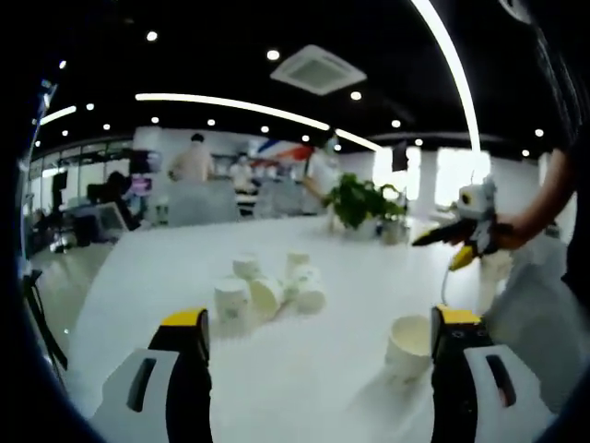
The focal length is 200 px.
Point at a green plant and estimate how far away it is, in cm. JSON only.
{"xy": [357, 200], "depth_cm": 82.1}
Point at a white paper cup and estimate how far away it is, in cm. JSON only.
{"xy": [267, 291], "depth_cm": 30.1}
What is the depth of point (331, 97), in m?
3.316
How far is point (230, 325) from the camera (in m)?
0.251
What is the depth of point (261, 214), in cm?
251.9
